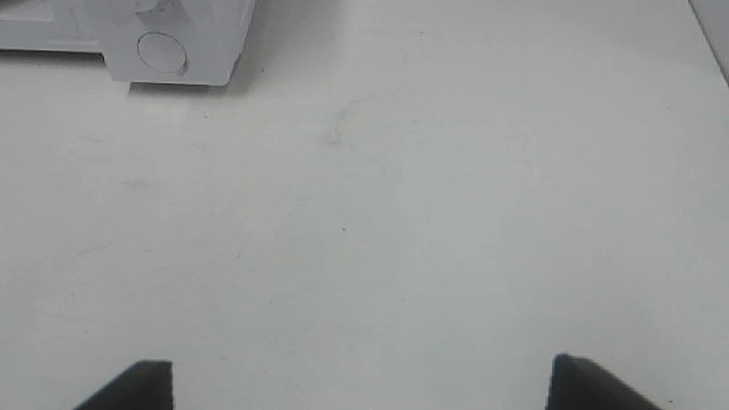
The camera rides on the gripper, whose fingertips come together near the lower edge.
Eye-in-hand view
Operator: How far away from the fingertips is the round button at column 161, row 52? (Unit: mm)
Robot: 432
